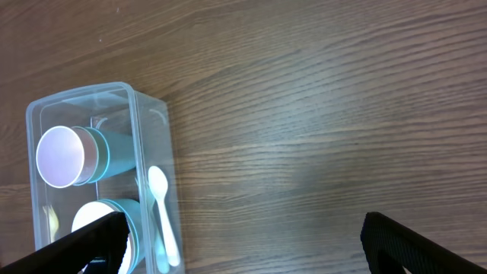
- Suppose the frame gets spun around a half turn. Would the cup located at x=66, y=156 then be to the left or right of the white spoon located at x=157, y=180?
= right
- Sliding the white spoon located at x=157, y=180 straight sideways out of the frame, which way is the longer trip, left or right?
= right
